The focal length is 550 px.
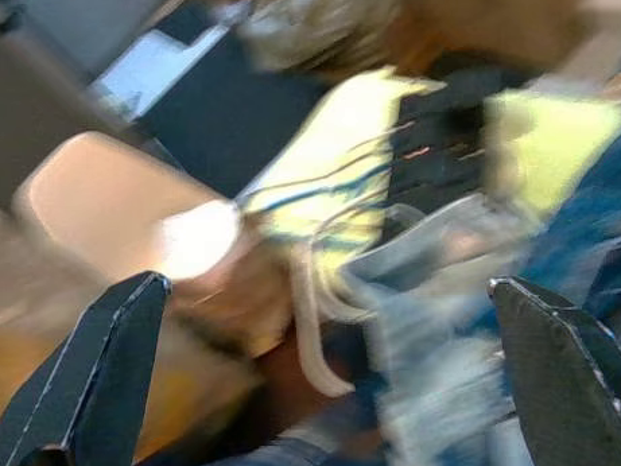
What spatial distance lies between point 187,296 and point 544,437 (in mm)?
442

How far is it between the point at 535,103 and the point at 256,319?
1.085 feet

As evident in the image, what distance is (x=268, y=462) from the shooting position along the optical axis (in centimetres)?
36.4

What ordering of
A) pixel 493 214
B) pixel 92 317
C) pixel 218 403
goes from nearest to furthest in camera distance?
pixel 92 317 < pixel 493 214 < pixel 218 403

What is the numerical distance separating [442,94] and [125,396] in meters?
0.466

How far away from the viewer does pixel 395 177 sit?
499 millimetres

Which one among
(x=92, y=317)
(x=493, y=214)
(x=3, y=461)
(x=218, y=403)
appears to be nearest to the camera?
(x=3, y=461)

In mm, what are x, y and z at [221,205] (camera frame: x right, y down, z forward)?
(-86, -27, 527)

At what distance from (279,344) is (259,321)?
0.037 m

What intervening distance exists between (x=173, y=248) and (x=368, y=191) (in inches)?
7.84

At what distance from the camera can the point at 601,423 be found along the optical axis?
7.7 cm

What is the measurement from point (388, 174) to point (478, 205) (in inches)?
5.77

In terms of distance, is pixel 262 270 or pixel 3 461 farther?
pixel 262 270

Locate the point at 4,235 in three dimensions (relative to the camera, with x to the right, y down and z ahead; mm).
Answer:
(-238, 1, 418)

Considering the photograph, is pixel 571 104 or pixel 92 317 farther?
pixel 571 104

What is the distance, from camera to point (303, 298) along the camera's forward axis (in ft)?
1.833

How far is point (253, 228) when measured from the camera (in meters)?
0.526

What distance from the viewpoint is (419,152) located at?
495 mm

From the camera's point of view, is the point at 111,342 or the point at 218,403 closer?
the point at 111,342

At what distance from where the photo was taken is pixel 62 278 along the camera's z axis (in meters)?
0.423

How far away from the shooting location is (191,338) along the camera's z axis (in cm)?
48.2

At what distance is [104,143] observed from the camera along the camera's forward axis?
1131mm

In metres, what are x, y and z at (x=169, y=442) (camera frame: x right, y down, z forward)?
(-0.110, 0.161, 0.424)
